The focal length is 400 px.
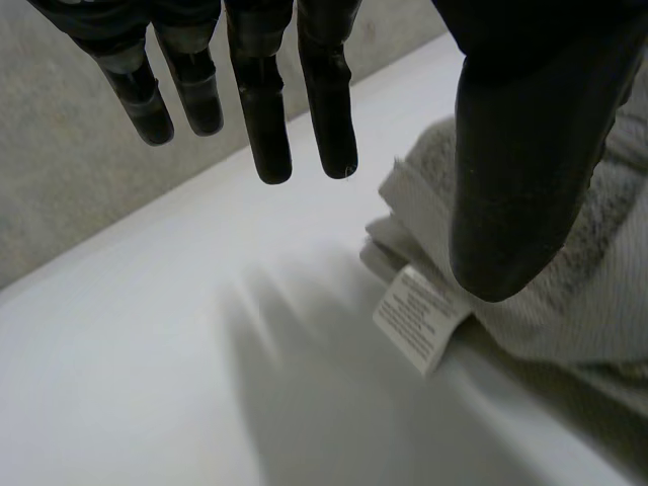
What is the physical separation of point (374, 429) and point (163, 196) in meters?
0.555

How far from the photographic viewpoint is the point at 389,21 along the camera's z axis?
0.718m

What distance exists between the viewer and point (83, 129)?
0.590 m

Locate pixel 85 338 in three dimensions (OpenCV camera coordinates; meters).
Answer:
(-0.239, 0.092, 0.394)

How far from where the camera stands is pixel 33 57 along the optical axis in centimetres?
54.1

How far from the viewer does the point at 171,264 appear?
1.467 ft

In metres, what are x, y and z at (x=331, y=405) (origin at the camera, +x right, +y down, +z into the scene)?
(0.004, 0.096, 0.238)

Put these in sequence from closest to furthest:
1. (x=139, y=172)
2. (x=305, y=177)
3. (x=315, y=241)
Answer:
(x=315, y=241) → (x=305, y=177) → (x=139, y=172)

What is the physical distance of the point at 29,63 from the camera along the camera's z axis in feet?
1.776

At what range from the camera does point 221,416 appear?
26.4 centimetres

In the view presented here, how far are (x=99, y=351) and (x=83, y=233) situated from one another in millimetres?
339

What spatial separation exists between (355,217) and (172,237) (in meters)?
0.259

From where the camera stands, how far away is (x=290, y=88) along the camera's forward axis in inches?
27.12

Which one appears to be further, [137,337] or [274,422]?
[137,337]

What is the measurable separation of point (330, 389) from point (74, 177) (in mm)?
563

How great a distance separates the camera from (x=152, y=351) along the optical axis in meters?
0.343

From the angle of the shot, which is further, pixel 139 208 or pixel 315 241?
pixel 139 208
